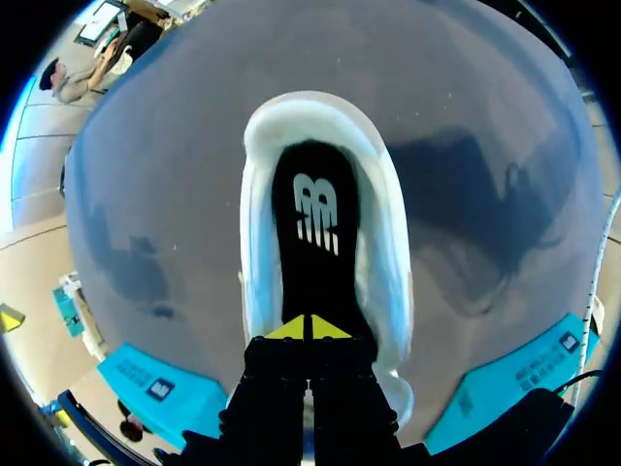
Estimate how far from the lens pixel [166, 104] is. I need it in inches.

7.1 inches

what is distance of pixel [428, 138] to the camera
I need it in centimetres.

14.8 centimetres

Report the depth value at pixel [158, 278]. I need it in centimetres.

23.7 centimetres

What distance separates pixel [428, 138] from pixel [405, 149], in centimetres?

2.8 centimetres

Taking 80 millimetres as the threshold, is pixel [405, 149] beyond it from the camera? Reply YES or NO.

YES

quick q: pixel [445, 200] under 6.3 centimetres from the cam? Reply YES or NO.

NO

